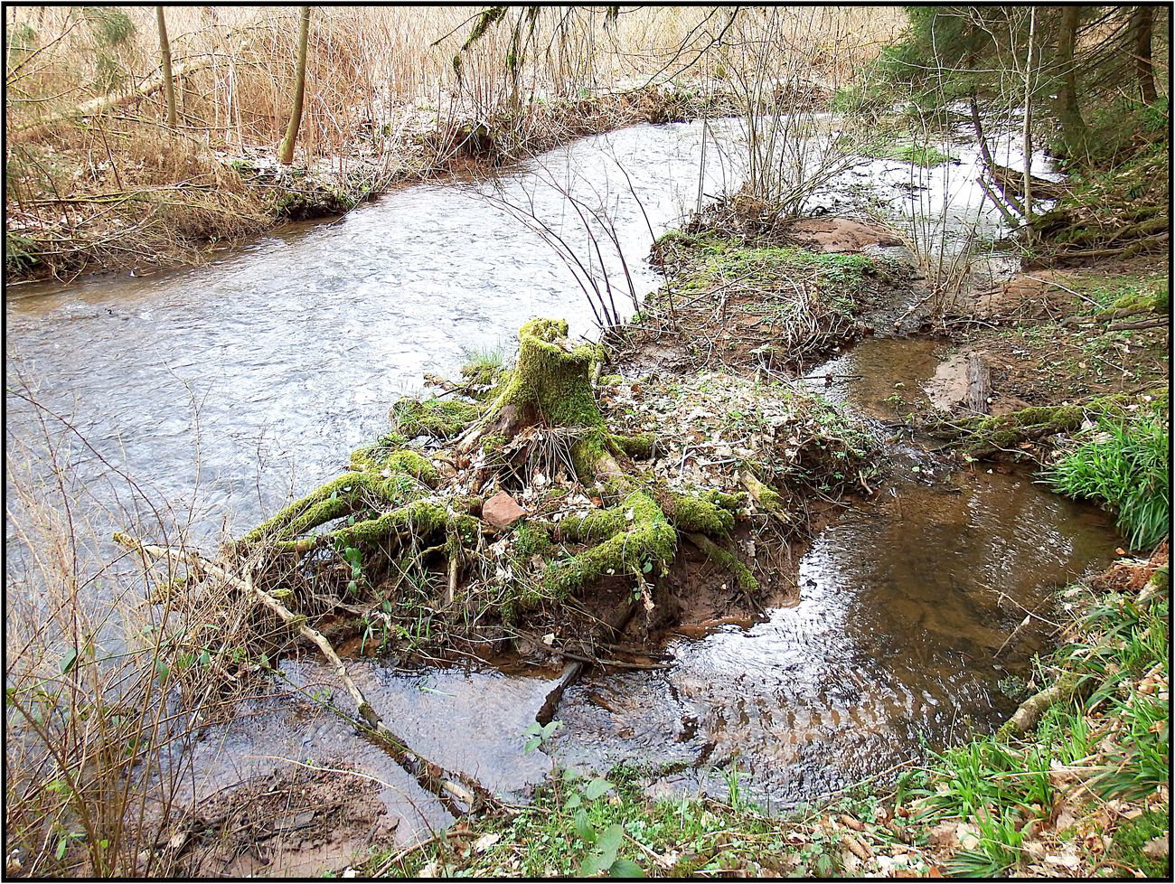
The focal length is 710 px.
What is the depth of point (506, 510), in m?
4.535
